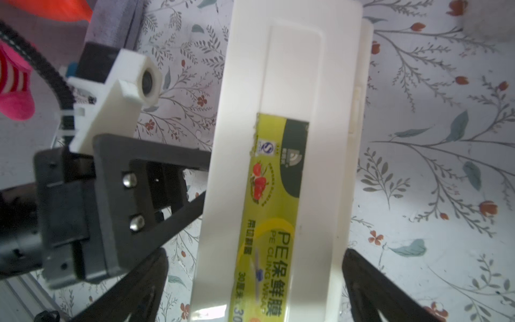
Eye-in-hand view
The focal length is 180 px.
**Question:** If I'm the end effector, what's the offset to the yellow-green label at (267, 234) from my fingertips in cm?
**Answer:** right by 0.6; up by 1.3; forward by 0.4

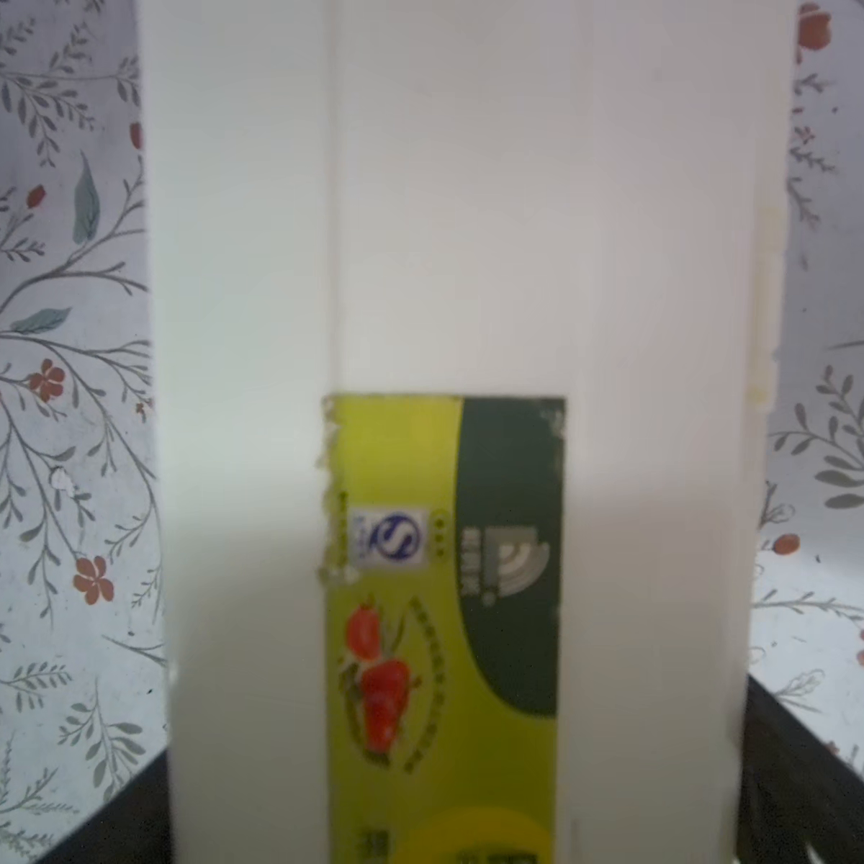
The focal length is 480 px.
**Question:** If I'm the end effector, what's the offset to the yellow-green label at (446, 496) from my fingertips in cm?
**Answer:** left by 0.6; up by 5.4; back by 1.4

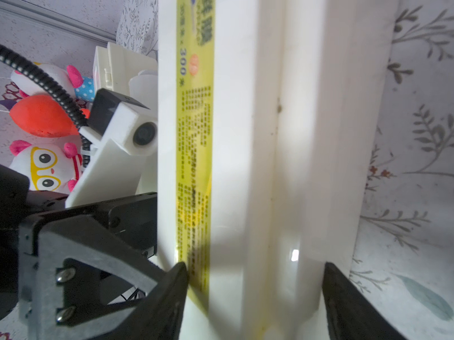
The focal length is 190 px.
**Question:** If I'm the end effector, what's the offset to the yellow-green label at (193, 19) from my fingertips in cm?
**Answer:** left by 2.7; up by 10.4; forward by 3.6

